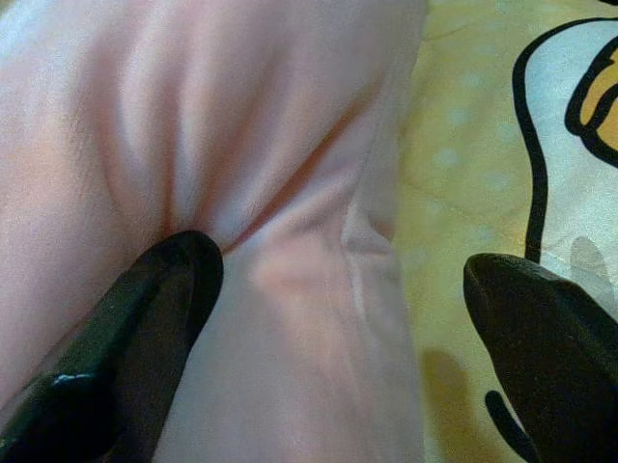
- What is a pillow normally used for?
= It is normally used to support the head while resting or sleeping.
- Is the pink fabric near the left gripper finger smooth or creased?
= Creased
- Compared with pixel (145, 129), is the point at (463, 144) closer to the camera?
= no
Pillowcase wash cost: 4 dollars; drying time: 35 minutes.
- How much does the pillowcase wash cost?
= The pillowcase wash costs 4 dollars.
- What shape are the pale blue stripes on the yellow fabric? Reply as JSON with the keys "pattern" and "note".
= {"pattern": "dots", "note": "The pale marks on the yellow fabric are dots, not stripes."}
